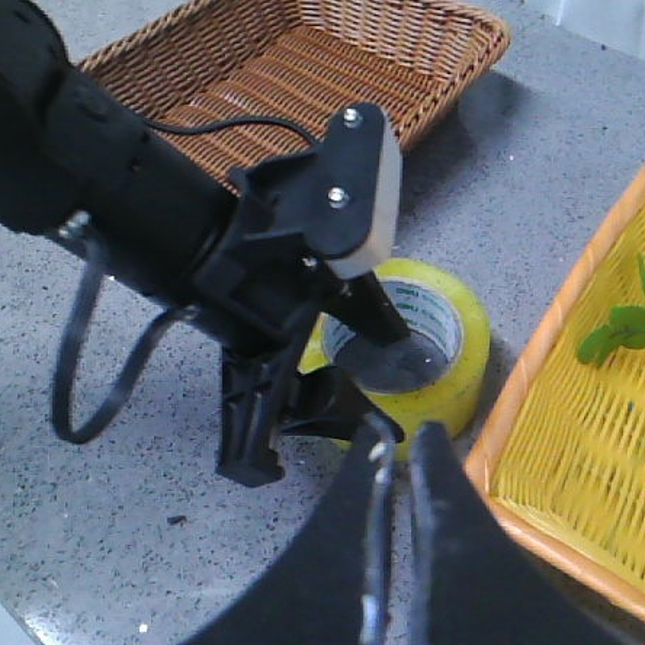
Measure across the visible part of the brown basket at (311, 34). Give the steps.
Actual size ≈ 26.6 cm
Opposite edges: (144, 26), (491, 64)
Apparent size = √((491 − 144)² + (64 − 26)²) = 349 px
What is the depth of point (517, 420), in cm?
34.7
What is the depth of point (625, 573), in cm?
31.2
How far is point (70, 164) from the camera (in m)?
0.230
